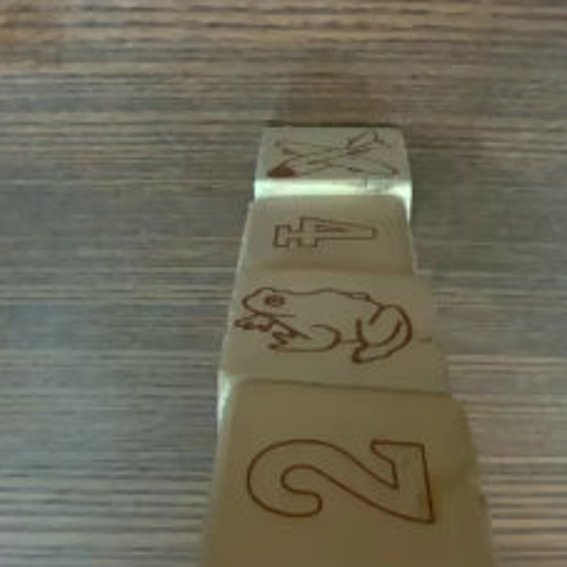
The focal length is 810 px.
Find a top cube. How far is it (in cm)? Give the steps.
Pixel: (323, 161)
Edge pixels: (260, 158), (409, 170)
Size in pixels = √((409 - 260)² + (170 - 158)²) = 149 px
Real size ≈ 3.0 cm
Depth = focal length × real size / size in pixels = 810 × 3.0 / 149 = 16.3 cm
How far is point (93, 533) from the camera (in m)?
0.249
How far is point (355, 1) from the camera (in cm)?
16.6
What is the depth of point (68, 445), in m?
0.230
